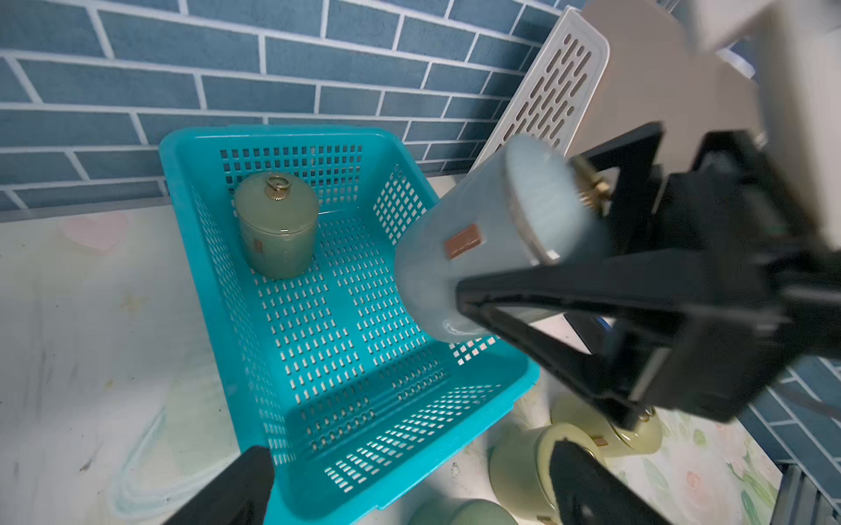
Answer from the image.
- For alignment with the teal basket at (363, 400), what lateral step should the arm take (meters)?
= 0.053 to the left
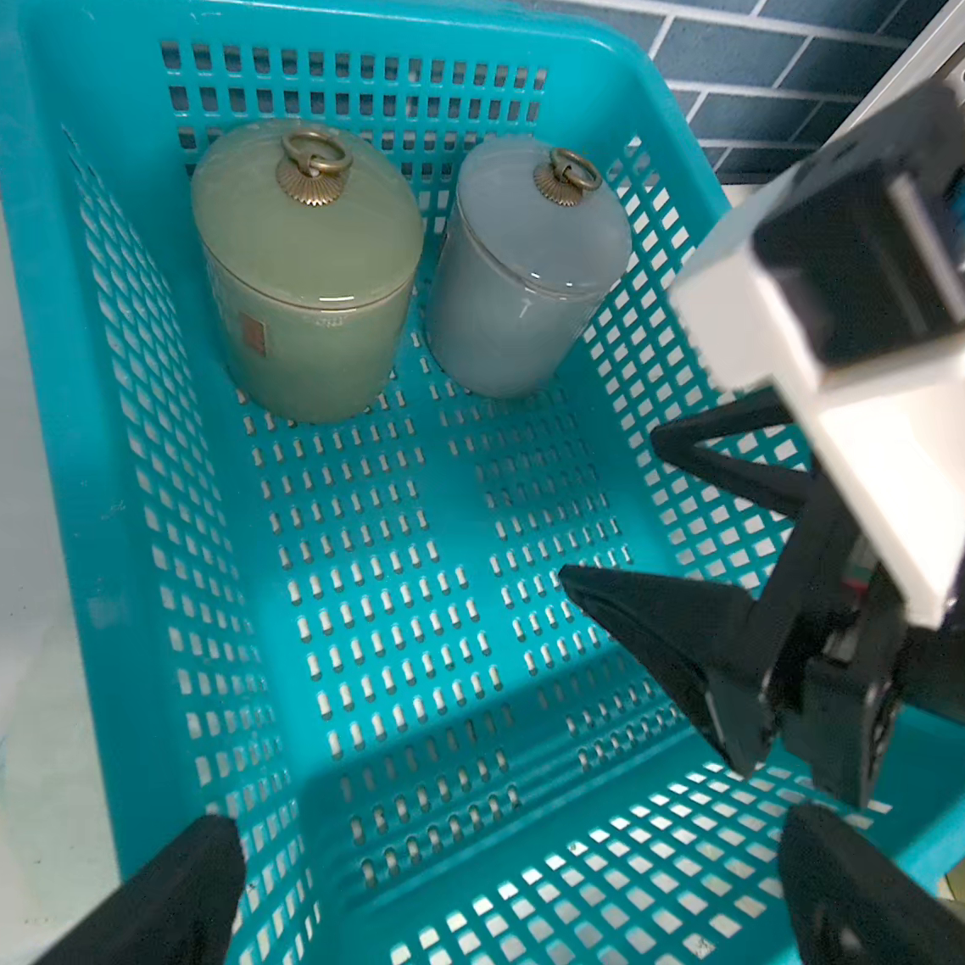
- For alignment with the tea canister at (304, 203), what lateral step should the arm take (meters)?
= 0.072 to the left
